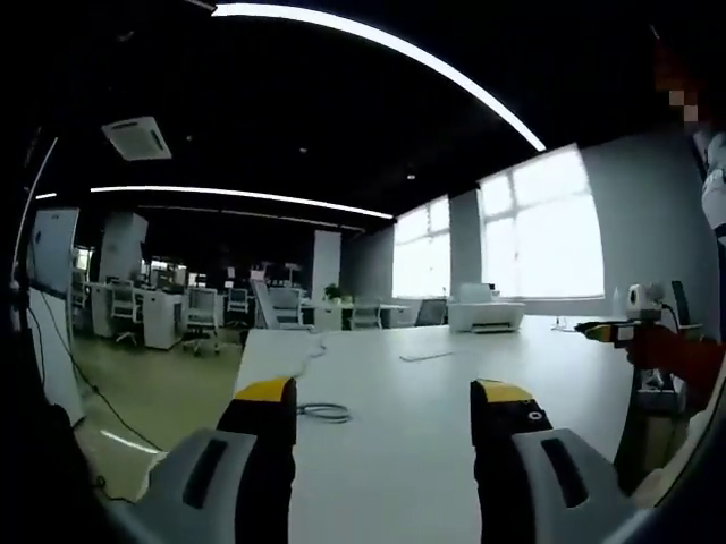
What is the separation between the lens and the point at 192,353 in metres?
2.319

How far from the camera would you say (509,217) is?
8.929 feet

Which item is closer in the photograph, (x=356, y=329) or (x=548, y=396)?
(x=548, y=396)

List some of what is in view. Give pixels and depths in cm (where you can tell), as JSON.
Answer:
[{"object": "coiled grey cable", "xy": [323, 413]}, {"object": "long white table", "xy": [431, 419], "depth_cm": 29.8}, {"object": "flat sheet", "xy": [425, 356], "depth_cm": 69.8}, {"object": "curved light strip", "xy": [401, 44]}, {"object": "white printer", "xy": [486, 313], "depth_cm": 117.0}]

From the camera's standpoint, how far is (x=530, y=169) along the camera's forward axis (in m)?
2.403

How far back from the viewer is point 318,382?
0.440 metres

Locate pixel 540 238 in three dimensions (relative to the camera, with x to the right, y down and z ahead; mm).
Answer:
(1904, -397, 2333)

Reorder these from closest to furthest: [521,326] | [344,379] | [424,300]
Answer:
[344,379], [521,326], [424,300]

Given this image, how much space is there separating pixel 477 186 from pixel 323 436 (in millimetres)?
3645

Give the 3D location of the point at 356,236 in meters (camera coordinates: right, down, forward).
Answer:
(-0.611, -0.987, 6.499)

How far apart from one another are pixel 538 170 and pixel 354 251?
5042mm

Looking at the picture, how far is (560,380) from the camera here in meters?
0.365

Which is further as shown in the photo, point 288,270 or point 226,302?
point 288,270

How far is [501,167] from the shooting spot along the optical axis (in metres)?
2.698

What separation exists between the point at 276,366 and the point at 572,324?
1.583 m

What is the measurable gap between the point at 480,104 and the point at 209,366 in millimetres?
4026

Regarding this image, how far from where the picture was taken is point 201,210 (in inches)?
150.40

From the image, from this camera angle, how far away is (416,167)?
3.140 metres
